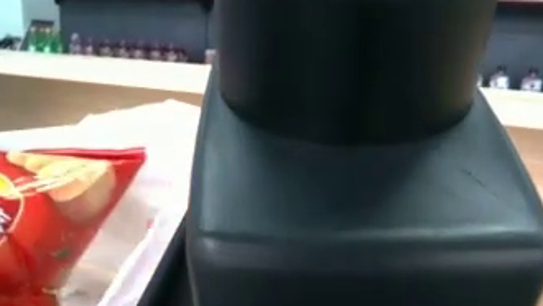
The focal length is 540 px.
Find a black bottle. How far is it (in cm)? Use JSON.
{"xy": [372, 247], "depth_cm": 5.4}
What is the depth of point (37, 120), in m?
0.67
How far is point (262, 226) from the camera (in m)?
0.05
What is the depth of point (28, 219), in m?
0.29
